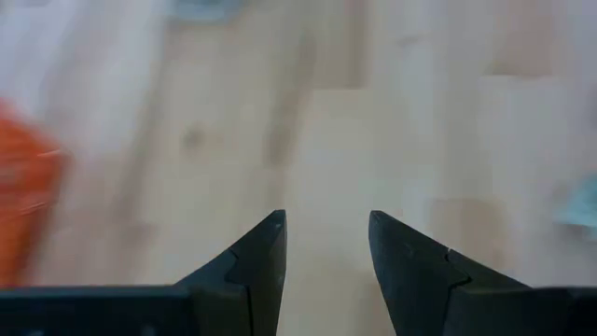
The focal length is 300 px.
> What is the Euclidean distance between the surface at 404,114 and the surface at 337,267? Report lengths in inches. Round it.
4 inches
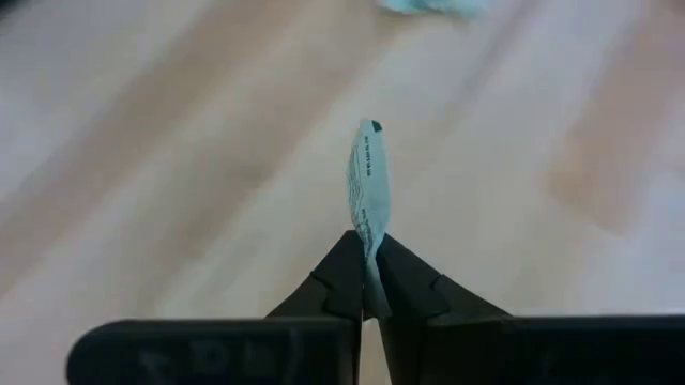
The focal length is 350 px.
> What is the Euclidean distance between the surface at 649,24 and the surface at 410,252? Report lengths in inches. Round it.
8 inches
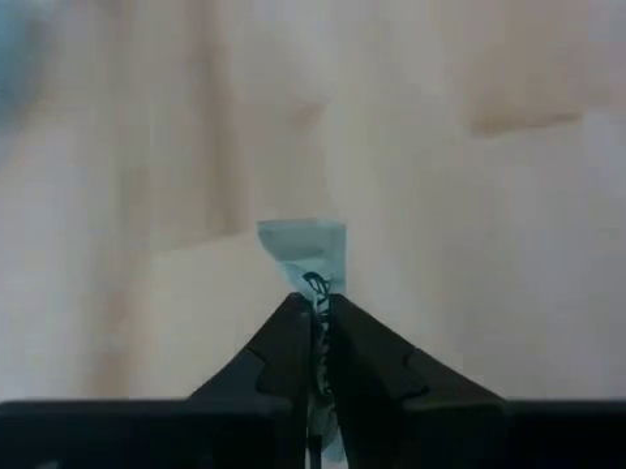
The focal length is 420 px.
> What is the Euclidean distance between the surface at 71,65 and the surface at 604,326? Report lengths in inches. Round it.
10 inches
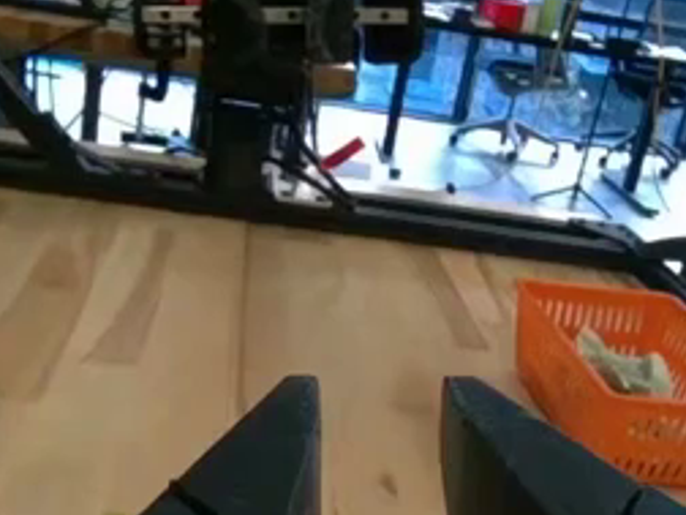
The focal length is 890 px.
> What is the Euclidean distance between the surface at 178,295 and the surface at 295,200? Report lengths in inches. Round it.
8 inches
